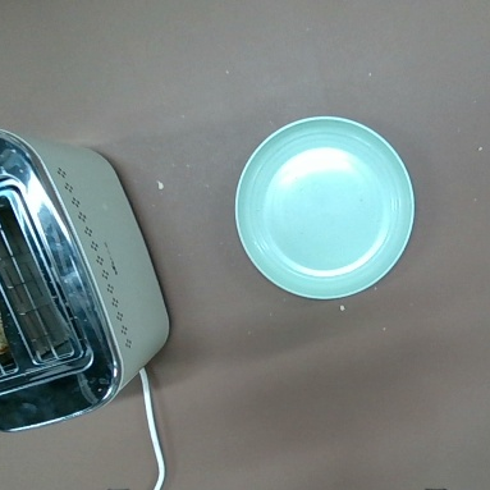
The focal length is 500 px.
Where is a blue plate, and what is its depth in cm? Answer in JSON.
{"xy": [325, 201], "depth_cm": 56.6}
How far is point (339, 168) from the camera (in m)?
0.556
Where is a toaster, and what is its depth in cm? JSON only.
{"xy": [41, 214], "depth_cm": 39.5}
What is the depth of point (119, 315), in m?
0.449
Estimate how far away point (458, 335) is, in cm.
60.9
